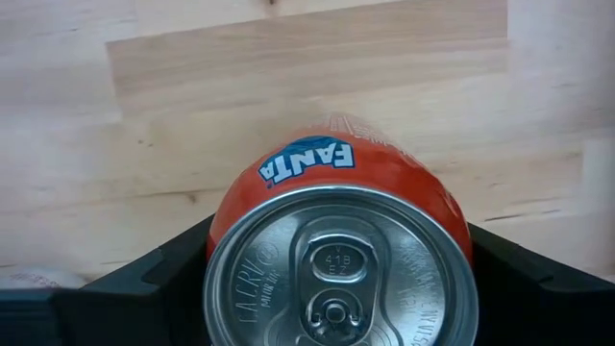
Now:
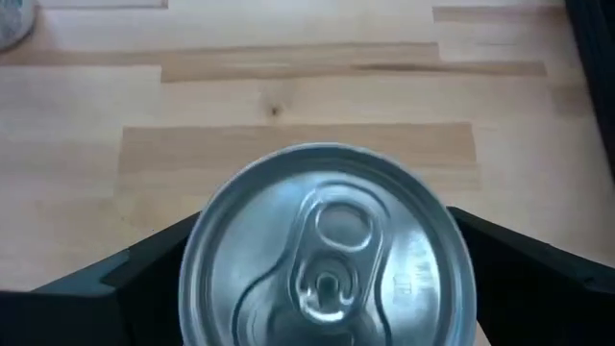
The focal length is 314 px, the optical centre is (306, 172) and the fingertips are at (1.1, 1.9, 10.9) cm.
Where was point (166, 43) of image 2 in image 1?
out of view
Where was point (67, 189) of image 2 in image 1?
[74, 118]
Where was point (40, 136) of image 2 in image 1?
[21, 63]
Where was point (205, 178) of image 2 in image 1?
[214, 90]
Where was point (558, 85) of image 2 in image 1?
out of view
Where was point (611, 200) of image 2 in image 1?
out of view
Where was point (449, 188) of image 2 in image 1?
[470, 73]
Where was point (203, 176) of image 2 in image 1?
[211, 88]
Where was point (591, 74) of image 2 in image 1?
out of view
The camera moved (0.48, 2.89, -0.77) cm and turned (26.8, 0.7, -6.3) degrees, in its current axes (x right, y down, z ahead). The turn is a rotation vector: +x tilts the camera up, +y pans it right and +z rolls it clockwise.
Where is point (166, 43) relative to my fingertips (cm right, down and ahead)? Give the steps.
Match in image 1: out of view, so can't triangulate
Estimated depth ≈ 20.8 cm
Right of the camera = (x − centre x) × depth / focal length = (166 − 306) × 20.8 / 314 = -9.3 cm
Down from the camera = (y − centre y) × depth / focal length = (43 − 172) × 20.8 / 314 = -8.5 cm
Offset = (right, down, depth) − fingertips = (-9.3, -8.5, 20.8) − (1.1, 1.9, 10.9) = (-10.4, -10.4, 9.9) cm
If I closed now, would that point be between the fingertips? no
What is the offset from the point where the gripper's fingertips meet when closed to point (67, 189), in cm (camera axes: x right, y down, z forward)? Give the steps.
Match in image 1: (74, 118)
Lens distortion: small
Without the rotation = (74, 118) rotated by (-26.8, -0.7, 6.3) degrees = (65, 241)
Shift in y = 241 − 189 = 52 px
Pixels from centre = 241 − 172 = 69 px
Depth = (focal length × move down − pixels from centre × move ahead) / shift = (314 × 2.89 − 69 × (-0.77)) / 52 = (907.46 − (-53.13)) / 52 = 960.59 / 52 = 18.5 cm
Right of the camera = (x − centre x) × depth / focal length = (67 − 306) × 18.5 / 314 = -14.1 cm
Down from the camera = (y − centre y) × depth / focal length = (189 − 172) × 18.5 / 314 = 1.0 cm
Offset = (right, down, depth) − fingertips = (-14.1, 1.0, 18.5) − (1.1, 1.9, 10.9) = (-15.2, -0.9, 7.6) cm
If I closed now, would that point be between the fingertips? no
